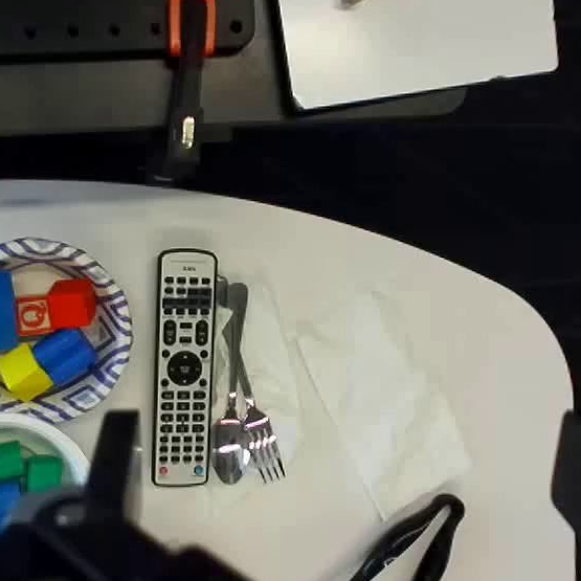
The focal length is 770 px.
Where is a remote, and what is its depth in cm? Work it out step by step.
Location: (188, 267)
Edges: (180, 485), (187, 249)
Size in the image = √((187 − 180)² + (485 − 249)²) = 236 px
Real size ≈ 20.5 cm
Distance = focal length × real size ÷ size in the image = 770 × 20.5 ÷ 236 = 66.9 cm
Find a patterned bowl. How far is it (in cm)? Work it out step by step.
Location: (40, 262)
Edges: (18, 413), (53, 241)
Size in the image = √((53 − 18)² + (413 − 241)²) = 176 px
Real size ≈ 14.4 cm
Distance = focal length × real size ÷ size in the image = 770 × 14.4 ÷ 176 = 63.0 cm
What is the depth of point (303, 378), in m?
0.697
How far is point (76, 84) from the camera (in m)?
0.513
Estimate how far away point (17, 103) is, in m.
0.509
